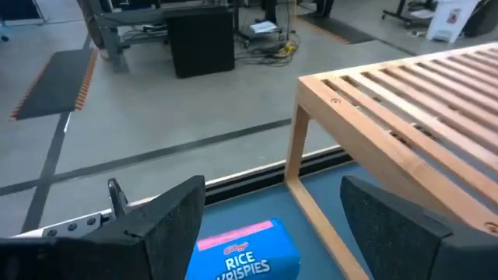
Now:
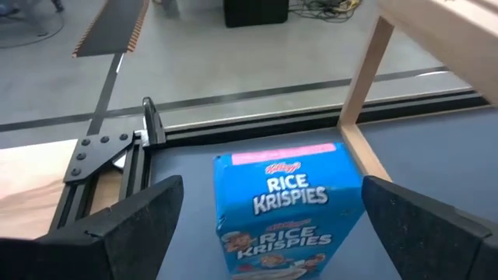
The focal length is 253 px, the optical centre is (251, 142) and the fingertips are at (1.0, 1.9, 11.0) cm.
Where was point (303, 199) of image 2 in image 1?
[253, 271]
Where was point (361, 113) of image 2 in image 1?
[300, 168]
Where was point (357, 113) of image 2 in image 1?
[298, 170]
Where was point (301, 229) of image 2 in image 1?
out of view
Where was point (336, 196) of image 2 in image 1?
[275, 265]
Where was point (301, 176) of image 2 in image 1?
[249, 253]
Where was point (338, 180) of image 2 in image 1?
[276, 251]
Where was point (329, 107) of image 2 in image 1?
[274, 166]
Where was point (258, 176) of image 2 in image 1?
[219, 258]
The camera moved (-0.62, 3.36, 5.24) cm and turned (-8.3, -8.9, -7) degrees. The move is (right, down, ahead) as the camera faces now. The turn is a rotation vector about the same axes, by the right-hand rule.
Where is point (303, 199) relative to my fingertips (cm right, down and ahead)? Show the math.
Same point in image 1: (253, 271)
Lens distortion: small
With the camera's turn undone = (253, 271) rotated by (8.3, 8.9, 7) degrees = (278, 230)
Shift in y = 230 - 199 = 31 px
Pixels from centre = 230 - 142 = 88 px
Depth = (focal length * move down - pixels from centre * move ahead) / shift = (253 * 3.36 - 88 * 5.24) / 31 = (850.08 - 461.12) / 31 = 388.96 / 31 = 12.5 cm
Right of the camera = (x - centre x) * depth / focal length = (303 - 251) * 12.5 / 253 = 2.6 cm
Down from the camera = (y - centre y) * depth / focal length = (199 - 142) * 12.5 / 253 = 2.8 cm
Offset = (right, down, depth) - fingertips = (2.6, 2.8, 12.5) - (1.0, 1.9, 11.0) = (1.6, 0.9, 1.5) cm
Is that point where the fingertips would close? maybe
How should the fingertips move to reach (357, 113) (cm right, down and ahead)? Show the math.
Same point in image 1: (298, 170)
Lens distortion: small
With the camera's turn undone = (298, 170) rotated by (8.3, 8.9, 7) degrees = (338, 142)
Shift in y = 142 - 113 = 29 px
Pixels from centre = 142 - 142 = 0 px
Depth = (focal length * move down - pixels from centre * move ahead) / shift = (253 * 3.36 - 0 * 5.24) / 29 = (850.08 - 0) / 29 = 850.08 / 29 = 29.3 cm
Right of the camera = (x - centre x) * depth / focal length = (357 - 251) * 29.3 / 253 = 12.3 cm
Down from the camera = (y - centre y) * depth / focal length = (113 - 142) * 29.3 / 253 = -3.4 cm
Offset = (right, down, depth) - fingertips = (12.3, -3.4, 29.3) - (1.0, 1.9, 11.0) = (11.3, -5.3, 18.3) cm
Is that point where the fingertips would close? no
